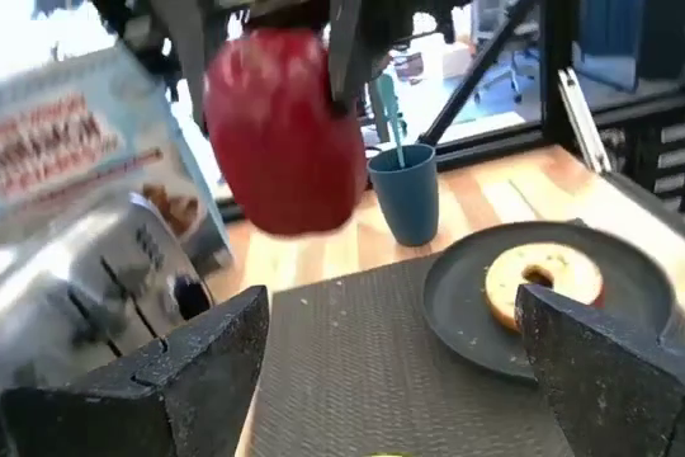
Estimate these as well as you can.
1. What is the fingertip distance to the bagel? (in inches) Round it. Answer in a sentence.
It measures 12 inches.
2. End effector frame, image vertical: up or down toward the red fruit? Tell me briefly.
Up, in the camera frame.
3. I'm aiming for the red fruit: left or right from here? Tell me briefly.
From what I can see, left.
